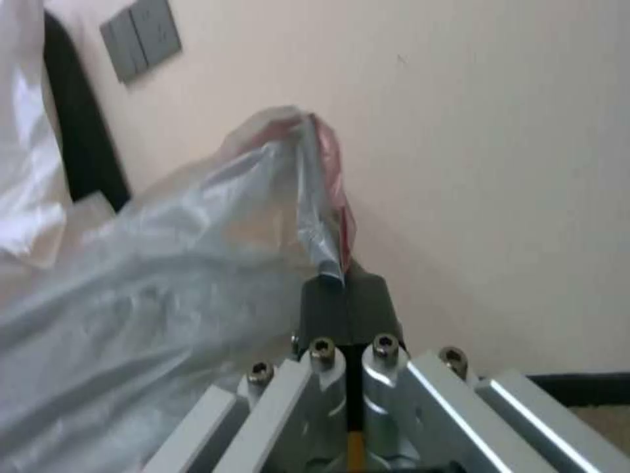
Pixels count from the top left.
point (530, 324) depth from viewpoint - 58 cm
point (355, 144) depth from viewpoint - 57 cm
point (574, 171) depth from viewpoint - 48 cm
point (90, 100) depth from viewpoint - 70 cm
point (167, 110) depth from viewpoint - 66 cm
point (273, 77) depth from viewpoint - 58 cm
